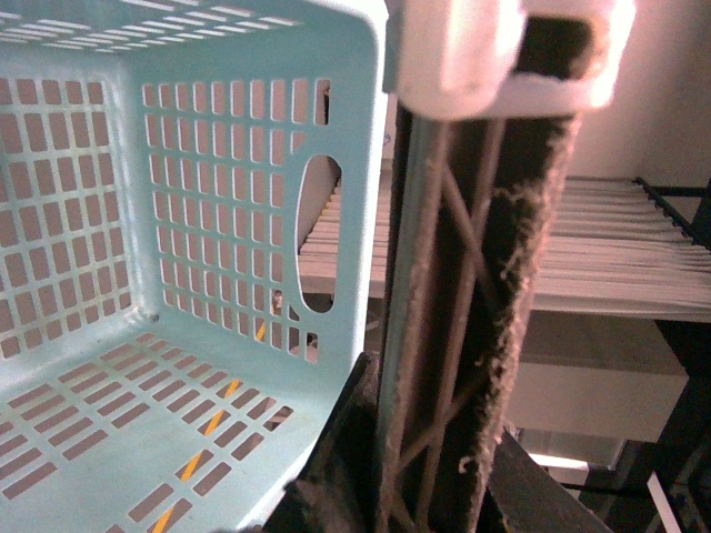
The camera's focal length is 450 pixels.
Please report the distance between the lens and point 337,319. About 11.5 inches.
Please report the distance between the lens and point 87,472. About 10.2 inches.
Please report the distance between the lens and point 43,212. About 11.3 inches.
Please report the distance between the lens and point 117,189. About 13.0 inches.
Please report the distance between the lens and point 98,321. About 13.5 inches.
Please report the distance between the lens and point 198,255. About 13.5 inches.
